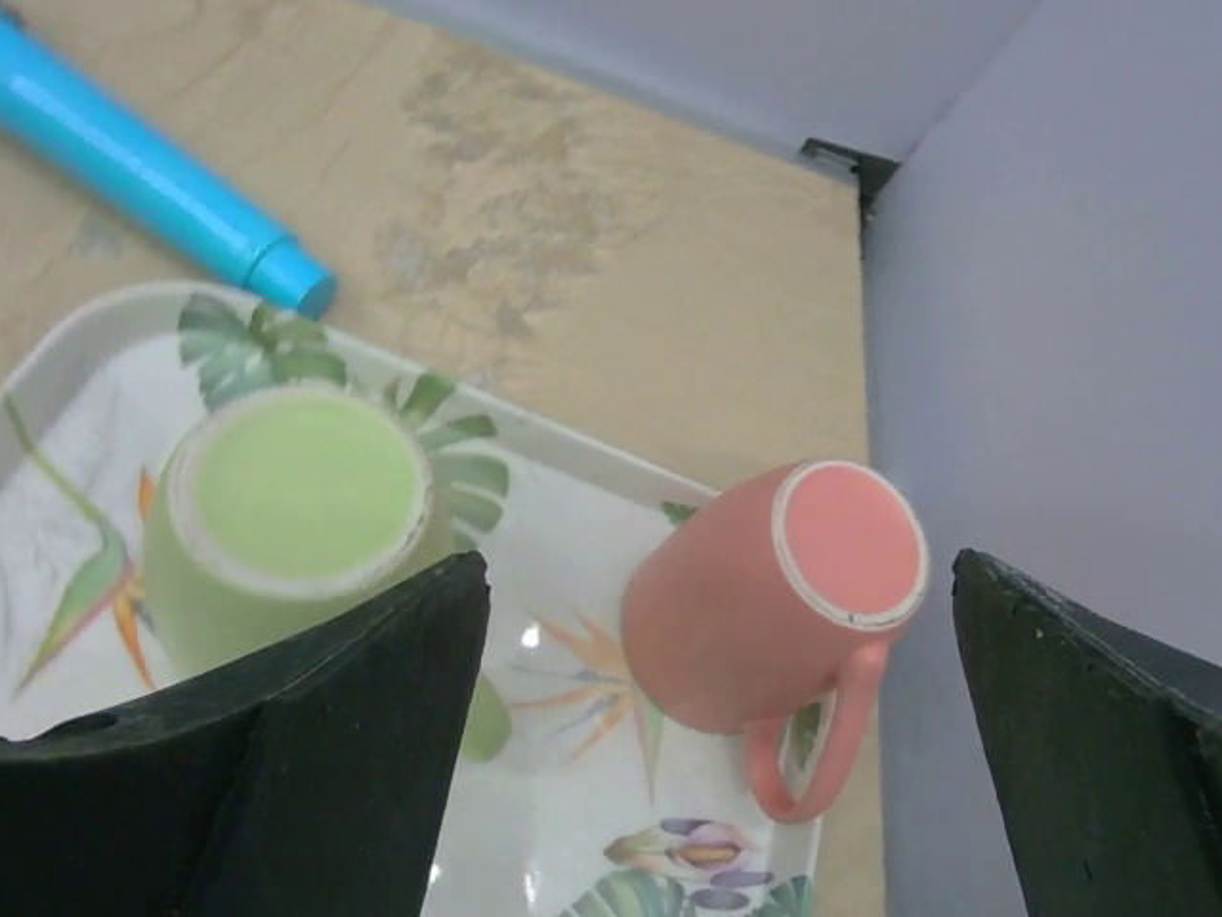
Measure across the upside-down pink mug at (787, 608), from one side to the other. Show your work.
Actual size: about 8.4 cm
Opposite edges: (692, 516), (876, 694)
Size in pixels = sqrt((876 - 692)^2 + (694 - 516)^2) = 256 px
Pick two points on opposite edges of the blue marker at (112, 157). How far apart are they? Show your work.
Actual size: about 3.1 cm
Opposite edges: (90, 190), (139, 119)
Size in pixels = sqrt((139 - 90)^2 + (190 - 119)^2) = 86 px
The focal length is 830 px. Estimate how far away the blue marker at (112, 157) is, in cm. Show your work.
Depth = focal length * actual size / size in pixels = 830 * 3.1 / 86 = 29.9 cm
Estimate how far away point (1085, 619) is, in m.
0.107
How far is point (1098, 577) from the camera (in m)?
0.299
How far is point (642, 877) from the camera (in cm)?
28.3
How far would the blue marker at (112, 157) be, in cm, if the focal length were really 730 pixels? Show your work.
Depth = focal length * actual size / size in pixels = 730 * 3.1 / 86 = 26.3 cm
